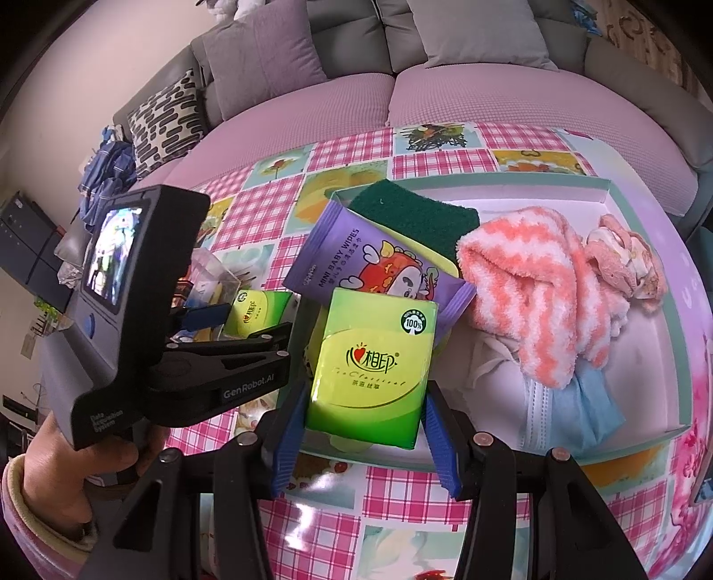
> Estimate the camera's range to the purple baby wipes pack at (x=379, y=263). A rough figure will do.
about 15 cm
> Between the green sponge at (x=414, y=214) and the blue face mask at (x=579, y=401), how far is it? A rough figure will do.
about 17 cm
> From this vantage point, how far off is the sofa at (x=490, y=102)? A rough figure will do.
about 35 cm
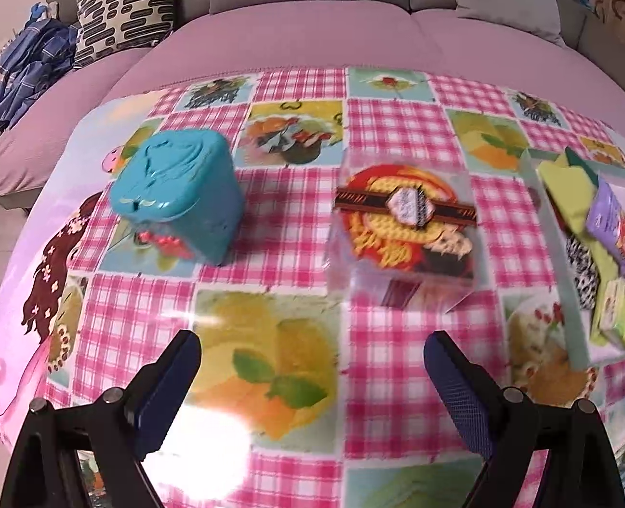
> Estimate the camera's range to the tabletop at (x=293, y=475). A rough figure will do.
about 16 cm
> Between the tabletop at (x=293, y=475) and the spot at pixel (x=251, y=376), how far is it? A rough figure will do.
about 8 cm
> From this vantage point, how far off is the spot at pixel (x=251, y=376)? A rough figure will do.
about 19 cm
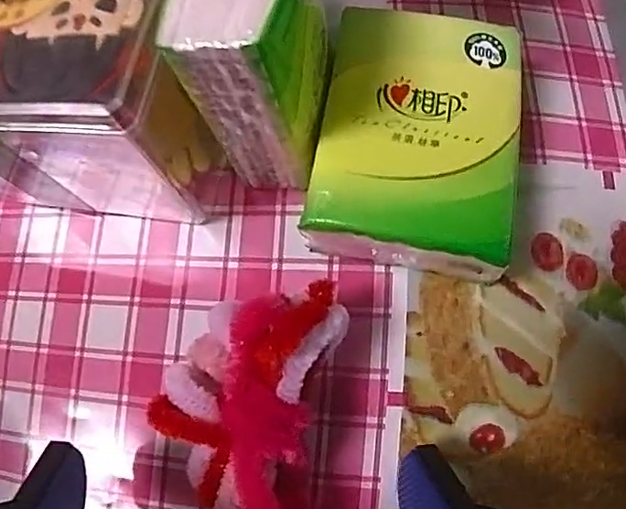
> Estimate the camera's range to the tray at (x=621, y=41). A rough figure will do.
about 14 cm
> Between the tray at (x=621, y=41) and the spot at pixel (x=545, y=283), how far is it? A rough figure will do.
about 8 cm
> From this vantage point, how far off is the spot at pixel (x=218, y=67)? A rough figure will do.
about 10 cm
